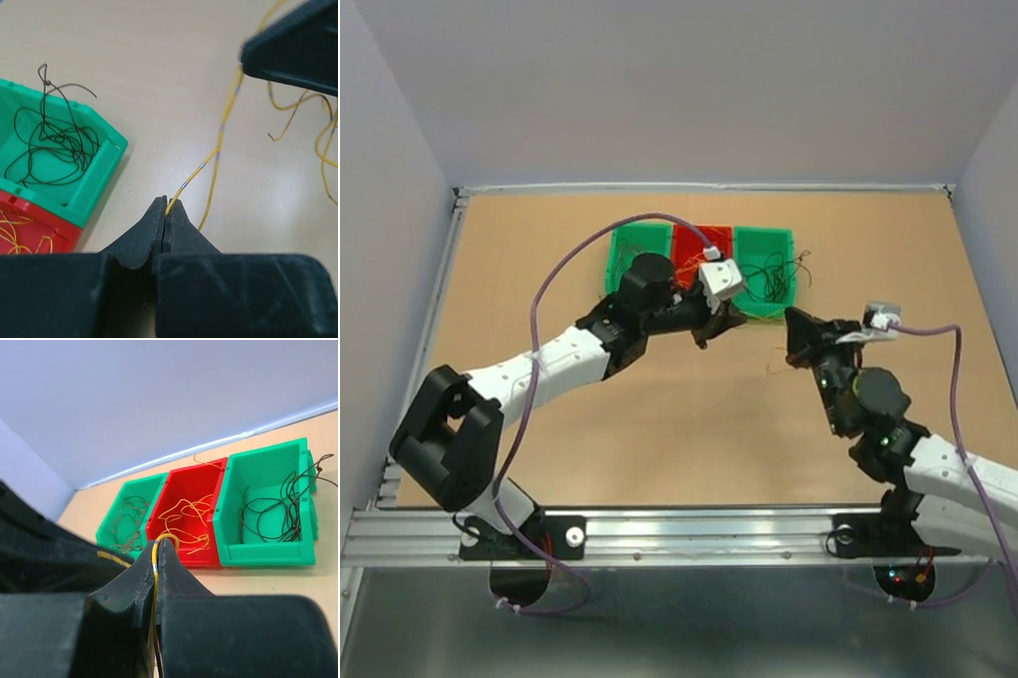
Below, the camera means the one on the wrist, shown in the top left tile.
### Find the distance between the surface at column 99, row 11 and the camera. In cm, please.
50

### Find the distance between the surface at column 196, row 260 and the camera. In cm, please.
3

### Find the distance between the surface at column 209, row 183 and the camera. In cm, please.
35

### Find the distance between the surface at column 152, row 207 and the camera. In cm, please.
13

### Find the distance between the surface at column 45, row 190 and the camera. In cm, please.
36

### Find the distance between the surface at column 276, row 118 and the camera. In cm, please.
39

